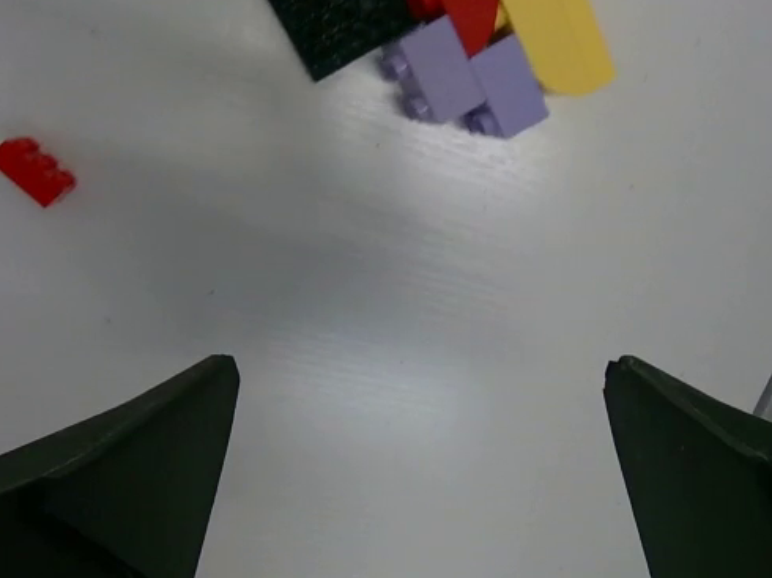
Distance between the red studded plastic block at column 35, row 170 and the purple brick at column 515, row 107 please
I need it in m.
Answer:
0.169 metres
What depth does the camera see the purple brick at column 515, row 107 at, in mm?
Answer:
221 millimetres
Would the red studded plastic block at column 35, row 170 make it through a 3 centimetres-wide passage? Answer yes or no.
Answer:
Yes
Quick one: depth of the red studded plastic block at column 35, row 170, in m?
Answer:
0.213 metres
